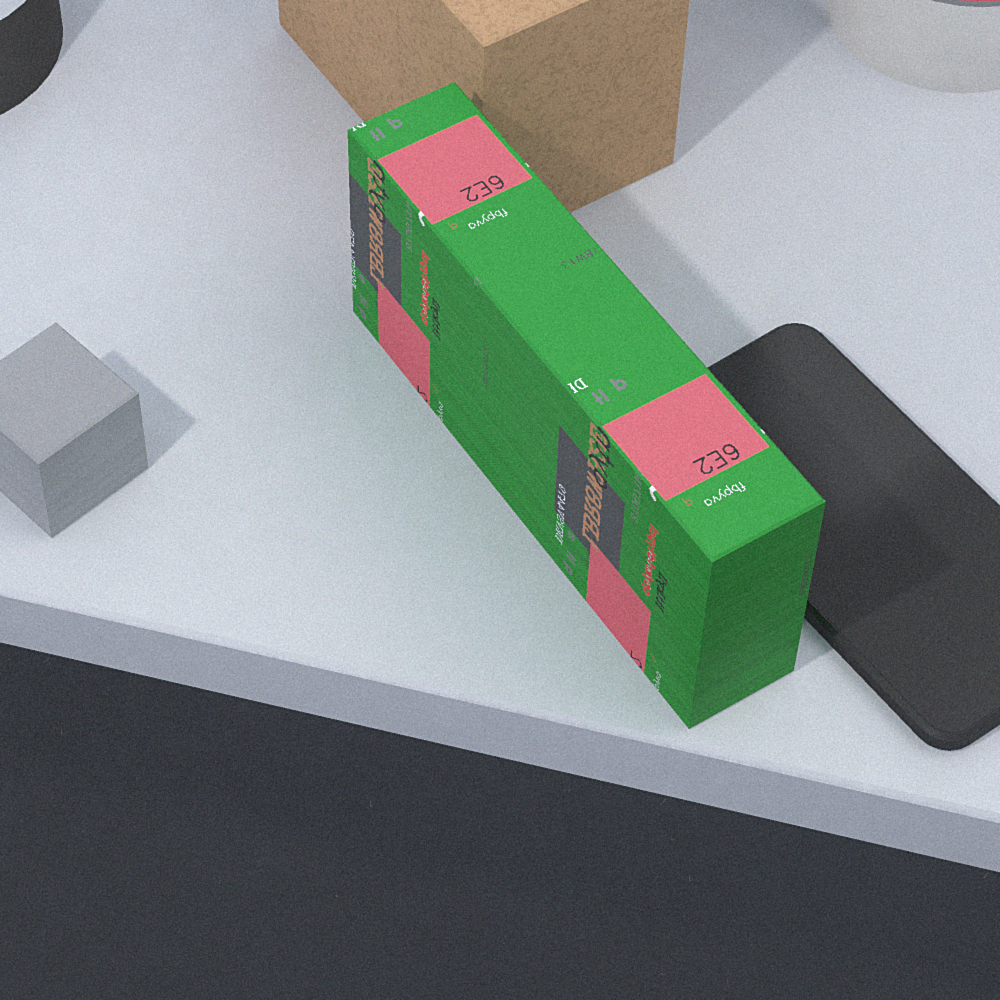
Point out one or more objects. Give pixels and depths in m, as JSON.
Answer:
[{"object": "block", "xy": [65, 430], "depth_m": 0.832}, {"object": "box", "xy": [581, 405], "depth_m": 0.783}]

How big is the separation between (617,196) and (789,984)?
2.210 ft

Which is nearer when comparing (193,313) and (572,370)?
(572,370)

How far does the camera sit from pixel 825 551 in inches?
33.39

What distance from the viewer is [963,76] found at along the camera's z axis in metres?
0.97

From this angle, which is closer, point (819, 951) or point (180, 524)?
point (180, 524)

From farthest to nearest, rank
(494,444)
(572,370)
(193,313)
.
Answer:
(193,313) → (494,444) → (572,370)

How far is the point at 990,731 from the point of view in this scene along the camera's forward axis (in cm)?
82.2

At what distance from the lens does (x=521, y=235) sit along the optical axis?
0.82m

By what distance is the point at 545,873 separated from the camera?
1541 mm

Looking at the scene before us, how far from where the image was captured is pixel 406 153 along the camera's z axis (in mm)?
837

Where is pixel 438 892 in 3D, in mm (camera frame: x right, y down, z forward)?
(-33, 210, 1532)

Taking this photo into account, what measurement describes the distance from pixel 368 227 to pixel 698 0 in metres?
0.20

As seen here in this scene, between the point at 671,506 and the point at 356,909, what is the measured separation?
0.80 meters

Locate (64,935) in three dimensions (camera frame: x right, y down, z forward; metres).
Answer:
(-0.230, 0.230, 1.512)

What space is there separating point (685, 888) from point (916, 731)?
2.408 ft

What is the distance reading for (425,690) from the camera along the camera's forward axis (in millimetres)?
828

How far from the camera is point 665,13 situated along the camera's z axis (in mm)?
889
